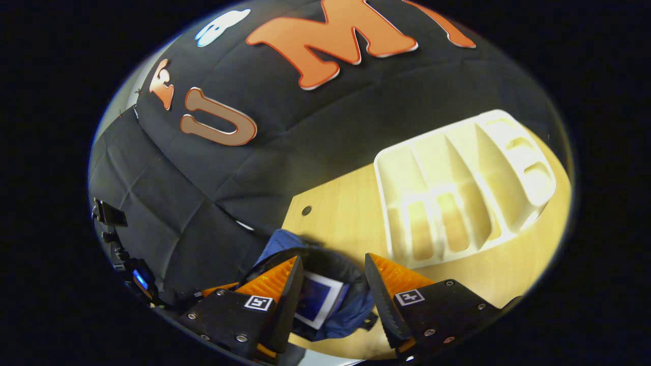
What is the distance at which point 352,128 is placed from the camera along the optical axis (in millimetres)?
479

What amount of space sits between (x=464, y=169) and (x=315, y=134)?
0.45 meters

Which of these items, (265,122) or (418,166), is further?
(265,122)

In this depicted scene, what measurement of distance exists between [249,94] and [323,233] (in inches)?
21.39

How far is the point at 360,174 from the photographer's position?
615mm

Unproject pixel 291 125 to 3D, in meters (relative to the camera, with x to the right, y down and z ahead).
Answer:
(-0.110, -0.221, 0.477)

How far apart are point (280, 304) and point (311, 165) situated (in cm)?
58.8

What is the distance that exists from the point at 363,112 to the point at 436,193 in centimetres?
32.5

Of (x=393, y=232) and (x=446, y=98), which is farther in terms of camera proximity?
(x=446, y=98)

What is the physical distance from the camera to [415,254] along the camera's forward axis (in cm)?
28.2

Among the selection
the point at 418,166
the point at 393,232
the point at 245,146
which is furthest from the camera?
the point at 245,146

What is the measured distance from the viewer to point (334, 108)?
417 mm

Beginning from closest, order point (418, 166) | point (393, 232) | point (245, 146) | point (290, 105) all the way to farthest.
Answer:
point (393, 232), point (418, 166), point (290, 105), point (245, 146)

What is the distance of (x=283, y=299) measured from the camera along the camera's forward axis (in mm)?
74

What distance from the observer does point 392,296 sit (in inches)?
2.80

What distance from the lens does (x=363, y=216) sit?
1.518 ft

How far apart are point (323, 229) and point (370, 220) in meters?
0.17

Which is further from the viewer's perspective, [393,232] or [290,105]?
[290,105]

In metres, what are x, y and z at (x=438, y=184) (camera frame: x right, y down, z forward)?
(0.284, -0.007, 0.343)

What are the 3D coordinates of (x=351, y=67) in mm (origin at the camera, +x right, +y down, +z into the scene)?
(64, -341, 300)

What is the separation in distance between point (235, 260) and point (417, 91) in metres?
1.20

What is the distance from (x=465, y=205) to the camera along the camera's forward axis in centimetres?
27.0

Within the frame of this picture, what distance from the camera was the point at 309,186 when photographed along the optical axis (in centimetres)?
74.8
